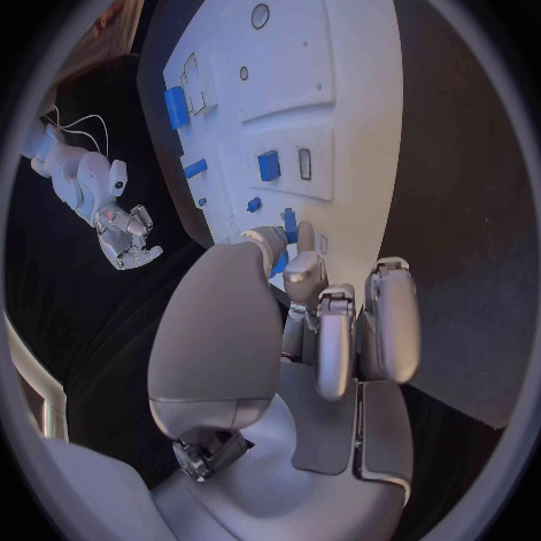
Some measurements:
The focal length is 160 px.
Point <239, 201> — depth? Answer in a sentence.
From where the picture was taken, point <239, 201> is about 0.247 meters away.
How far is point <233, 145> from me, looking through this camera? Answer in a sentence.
From where the picture was taken, point <233, 145> is about 0.184 meters away.
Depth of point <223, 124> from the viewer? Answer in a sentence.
Measured from the camera, point <223, 124> is 0.174 meters away.
